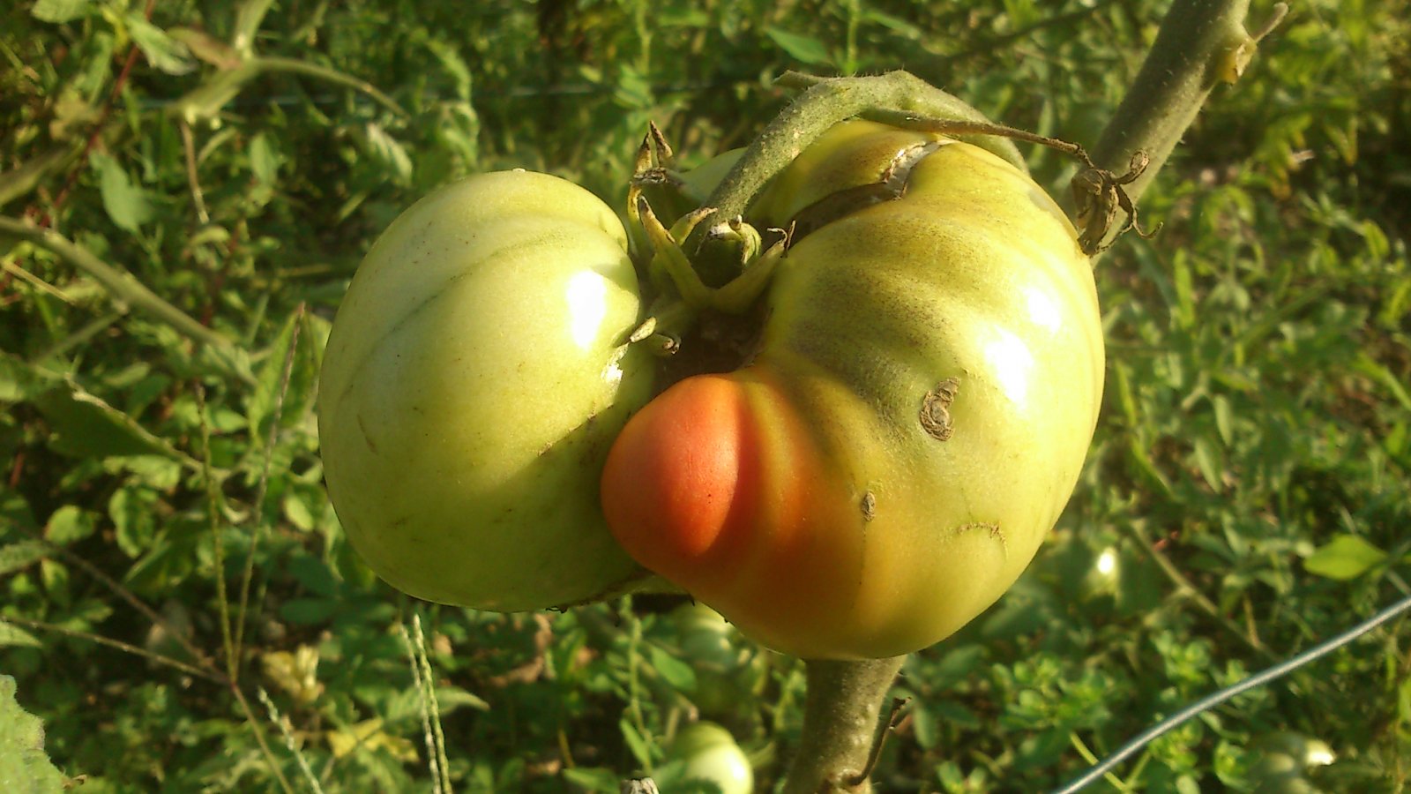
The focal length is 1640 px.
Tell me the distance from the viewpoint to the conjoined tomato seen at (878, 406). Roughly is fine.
0.22 meters

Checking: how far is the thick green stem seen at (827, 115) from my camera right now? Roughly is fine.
0.25 meters

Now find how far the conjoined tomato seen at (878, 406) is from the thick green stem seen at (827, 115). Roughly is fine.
0.05 meters

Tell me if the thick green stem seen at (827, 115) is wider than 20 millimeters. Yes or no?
No

